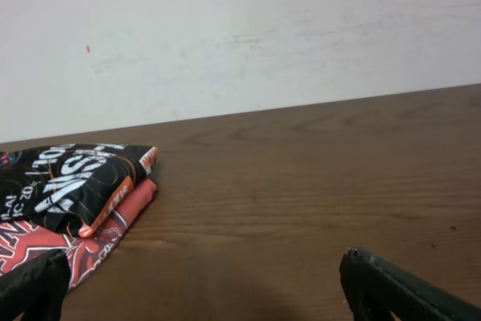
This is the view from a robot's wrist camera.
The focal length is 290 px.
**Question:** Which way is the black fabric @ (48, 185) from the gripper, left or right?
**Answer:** Left, I think.

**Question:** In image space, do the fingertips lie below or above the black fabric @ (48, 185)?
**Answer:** The fingertips appear below the black fabric @ (48, 185) in the picture.

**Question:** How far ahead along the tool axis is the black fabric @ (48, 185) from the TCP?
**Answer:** 197 millimeters along the approach axis.

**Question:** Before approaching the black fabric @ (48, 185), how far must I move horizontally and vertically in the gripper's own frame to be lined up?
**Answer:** Move the gripper 171 millimeters left and 89 millimeters down.

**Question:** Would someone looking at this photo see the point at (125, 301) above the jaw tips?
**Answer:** No.

